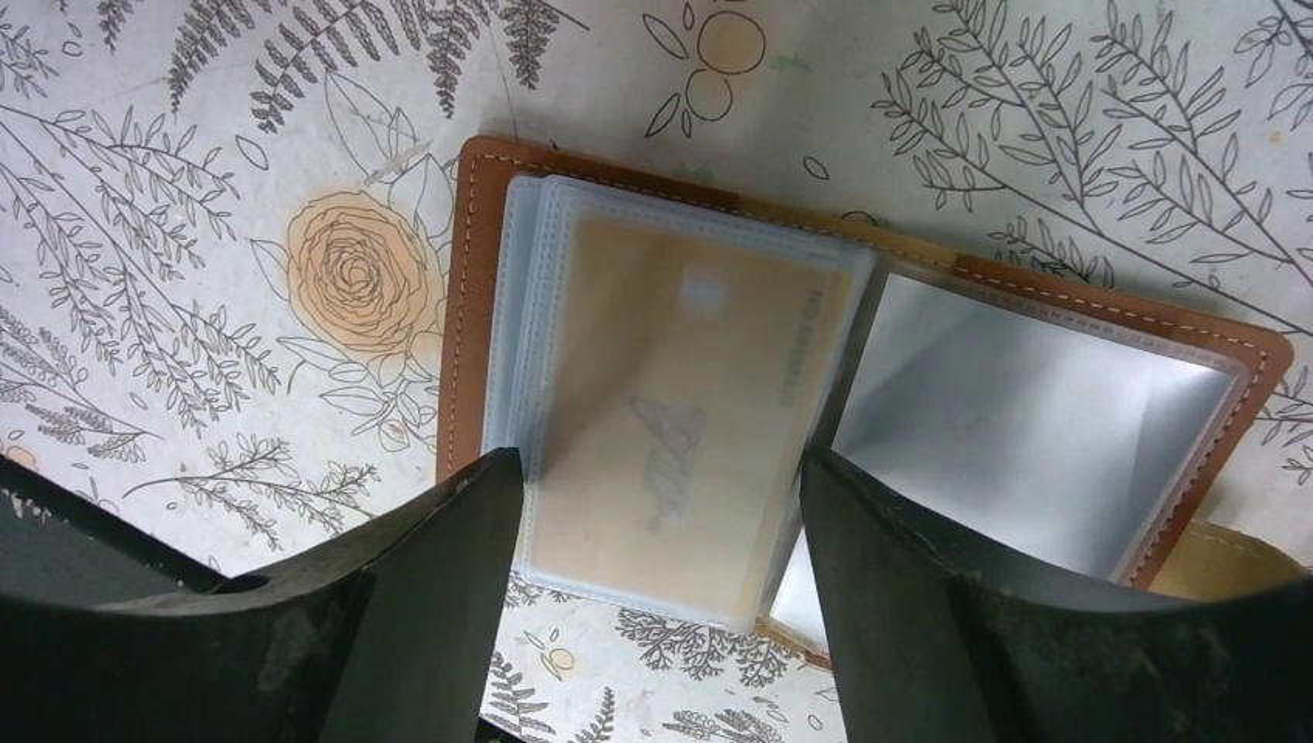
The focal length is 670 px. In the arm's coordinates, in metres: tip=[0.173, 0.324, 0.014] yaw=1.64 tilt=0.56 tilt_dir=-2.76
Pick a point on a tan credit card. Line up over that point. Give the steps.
Tan credit card: at (699, 321)
Spot straight below the gripper: (659, 461)
Offset right in the picture ~ 0.008 m
Offset up in the picture ~ 0.034 m
Picture right, in the arm's axes = (cos(yaw), sin(yaw)) = (cos(1.64), sin(1.64)) = (-0.069, 0.998)
Picture up, in the arm's axes = (-sin(yaw), cos(yaw)) = (-0.998, -0.069)
Move = offset right * picture right + offset up * picture up = 0.008 * (-0.069, 0.998) + 0.034 * (-0.998, -0.069) = (-0.034, 0.006) m
Goal = tip + move = (0.173, 0.324) + (-0.034, 0.006) = (0.139, 0.330) m
Distance to move = sqrt((-0.034)**2 + 0.006**2) = 0.035 m
Lined up to begin with (within 0.02 m)? 0.035 >= 0.02, so no
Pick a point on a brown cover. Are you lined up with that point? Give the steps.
Brown cover: at (499, 158)
Spot straight below the gripper: (659, 461)
Offset right in the picture ~ -0.036 m
Offset up in the picture ~ 0.065 m
Picture right, in the arm's axes = (cos(yaw), sin(yaw)) = (cos(1.64), sin(1.64)) = (-0.069, 0.998)
Picture up, in the arm's axes = (-sin(yaw), cos(yaw)) = (-0.998, -0.069)
Move = offset right * picture right + offset up * picture up = -0.036 * (-0.069, 0.998) + 0.065 * (-0.998, -0.069) = (-0.062, -0.040) m
Goal = tip + move = (0.173, 0.324) + (-0.062, -0.040) = (0.111, 0.284) m
Distance to move = sqrt((-0.062)**2 + (-0.040)**2) = 0.074 m
Lined up (within 0.02 m)? 0.074 >= 0.02, so no
